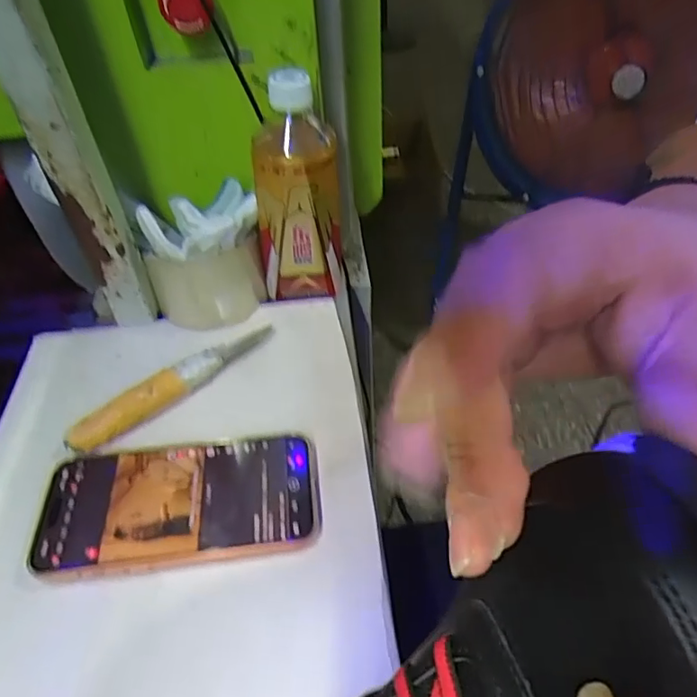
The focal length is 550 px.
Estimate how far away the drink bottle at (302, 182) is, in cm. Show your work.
Edge pixels: (289, 67), (304, 298)
Physical size parallel to the image plane: about 18.4 cm
Size in pixels = sqrt((304 - 289)^2 + (298 - 67)^2) = 231 px
Depth = focal length * physical size / size in pixels = 550 * 18.4 / 231 = 43.8 cm
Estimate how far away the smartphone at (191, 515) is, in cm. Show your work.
Edge pixels: (35, 530), (320, 497)
Physical size parallel to the image plane: about 17.6 cm
Size in pixels = sqrt((320 - 35)^2 + (530 - 497)^2) = 287 px
Depth = focal length * physical size / size in pixels = 550 * 17.6 / 287 = 33.7 cm
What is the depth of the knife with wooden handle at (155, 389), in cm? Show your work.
Edge pixels: (68, 446), (271, 325)
Physical size parallel to the image plane: about 17.3 cm
Size in pixels = sqrt((271 - 68)^2 + (446 - 325)^2) = 236 px
Depth = focal length * physical size / size in pixels = 550 * 17.3 / 236 = 40.3 cm
